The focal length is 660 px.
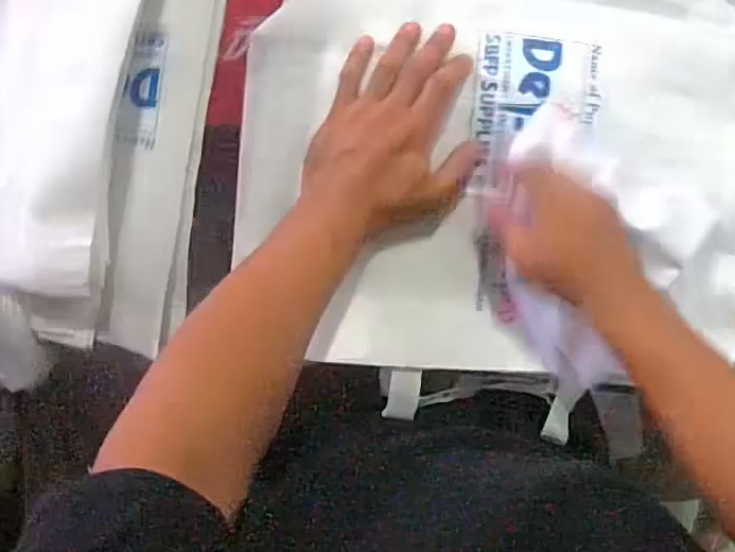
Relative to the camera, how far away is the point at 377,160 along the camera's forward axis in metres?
0.46

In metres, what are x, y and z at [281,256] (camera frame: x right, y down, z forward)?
(-0.052, -0.011, 0.392)

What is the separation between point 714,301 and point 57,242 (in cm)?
51.1

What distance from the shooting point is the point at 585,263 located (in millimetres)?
394

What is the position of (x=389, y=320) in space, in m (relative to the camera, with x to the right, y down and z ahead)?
(0.016, 0.034, 0.495)

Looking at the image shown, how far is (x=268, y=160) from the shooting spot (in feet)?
1.59

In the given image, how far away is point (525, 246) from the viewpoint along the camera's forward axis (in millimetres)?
419

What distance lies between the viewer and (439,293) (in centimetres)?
49.9

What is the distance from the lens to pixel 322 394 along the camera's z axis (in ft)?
1.84

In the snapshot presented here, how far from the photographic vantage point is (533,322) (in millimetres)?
488

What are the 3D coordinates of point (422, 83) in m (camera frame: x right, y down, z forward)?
(0.037, -0.139, 0.459)

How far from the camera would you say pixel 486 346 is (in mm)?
504

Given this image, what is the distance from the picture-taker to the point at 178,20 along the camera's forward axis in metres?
0.46
